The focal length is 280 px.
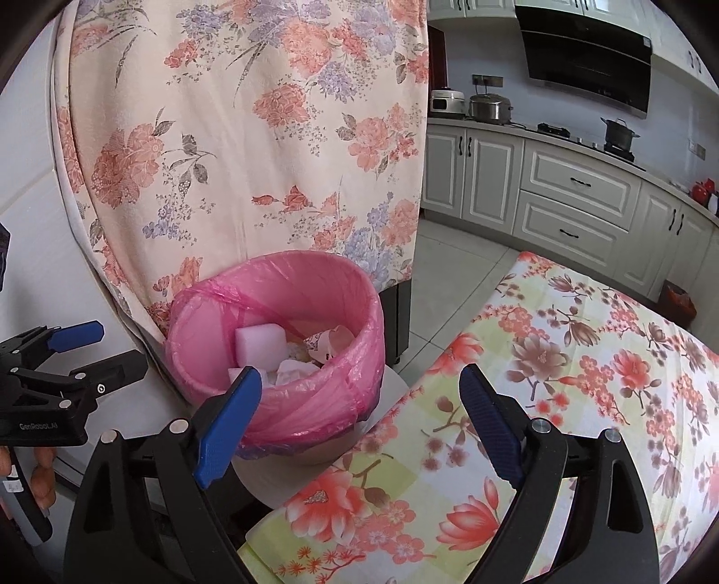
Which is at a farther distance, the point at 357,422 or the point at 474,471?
the point at 357,422

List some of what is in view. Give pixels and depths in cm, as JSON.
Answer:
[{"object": "tiled floor", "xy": [450, 269], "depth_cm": 150.7}, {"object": "floral cloth", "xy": [584, 404], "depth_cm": 21.9}]

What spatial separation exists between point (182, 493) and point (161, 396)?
0.412m

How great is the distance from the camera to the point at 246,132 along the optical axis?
0.317 m

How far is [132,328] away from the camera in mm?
284

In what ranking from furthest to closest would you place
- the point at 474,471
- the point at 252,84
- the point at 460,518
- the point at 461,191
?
the point at 461,191, the point at 252,84, the point at 474,471, the point at 460,518

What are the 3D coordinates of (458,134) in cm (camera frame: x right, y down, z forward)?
(61.3, -102.7, 146.1)

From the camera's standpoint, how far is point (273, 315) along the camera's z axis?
0.419 meters

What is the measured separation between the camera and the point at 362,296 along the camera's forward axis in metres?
0.316

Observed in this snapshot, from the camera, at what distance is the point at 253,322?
0.403m

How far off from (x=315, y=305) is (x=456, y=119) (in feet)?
5.514

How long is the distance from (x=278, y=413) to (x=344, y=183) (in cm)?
40.5

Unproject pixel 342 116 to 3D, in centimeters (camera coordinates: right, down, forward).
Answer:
(-3.3, -31.6, 41.1)

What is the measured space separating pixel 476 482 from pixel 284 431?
18.3 cm

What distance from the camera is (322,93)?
0.355 m

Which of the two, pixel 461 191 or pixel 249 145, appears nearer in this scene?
pixel 249 145

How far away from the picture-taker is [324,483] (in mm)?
206

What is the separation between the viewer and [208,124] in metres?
0.273
